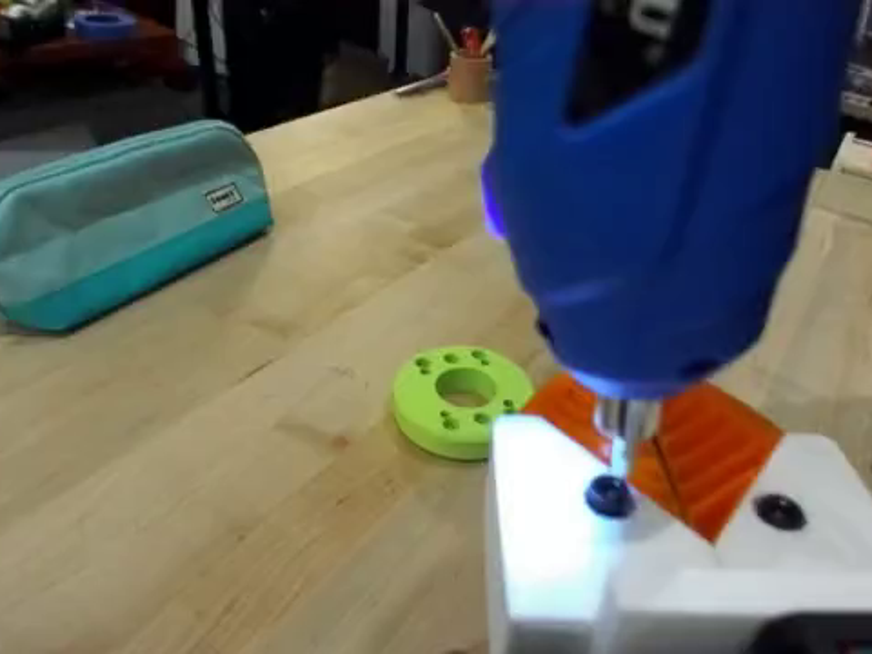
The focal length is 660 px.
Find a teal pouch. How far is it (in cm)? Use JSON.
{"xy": [115, 217], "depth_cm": 43.4}
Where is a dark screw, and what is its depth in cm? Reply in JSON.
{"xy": [607, 495], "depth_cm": 9.4}
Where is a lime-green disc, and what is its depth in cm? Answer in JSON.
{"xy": [462, 400], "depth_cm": 41.3}
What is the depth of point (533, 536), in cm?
9.0
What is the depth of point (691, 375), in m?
0.094
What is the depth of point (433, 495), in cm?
35.5
